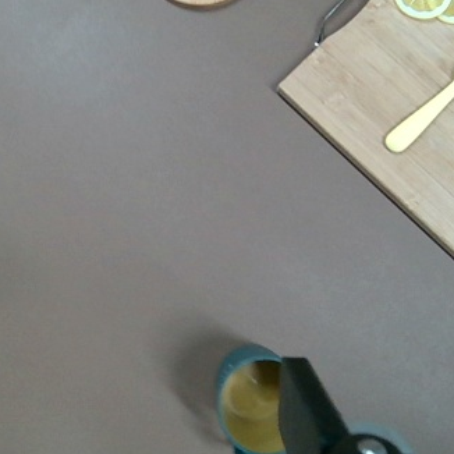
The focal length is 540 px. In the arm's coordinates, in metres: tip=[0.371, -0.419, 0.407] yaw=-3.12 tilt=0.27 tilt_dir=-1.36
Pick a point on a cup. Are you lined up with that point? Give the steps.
Cup: pixel (258, 414)
Spot straight below the gripper: (168, 308)
Gap right in the picture ≈ 0.083 m
Gap up in the picture ≈ -0.095 m
Picture right, in the arm's axes = (cos(yaw), sin(yaw)) = (cos(-3.12), sin(-3.12)) = (-1.000, -0.022)
Picture up, in the arm's axes = (-sin(yaw), cos(yaw)) = (0.022, -1.000)
Move = gap right · picture right + gap up · picture up = 0.083 · (-1.000, -0.022) + (-0.095) · (0.022, -1.000) = (-0.085, 0.093) m
New position = tip + move = (0.371, -0.419) + (-0.085, 0.093) = (0.286, -0.326) m
Distance to move = √((-0.085)² + 0.093²) = 0.126 m
Lined up (within 0.02 m)? 0.126 ≥ 0.02, so no
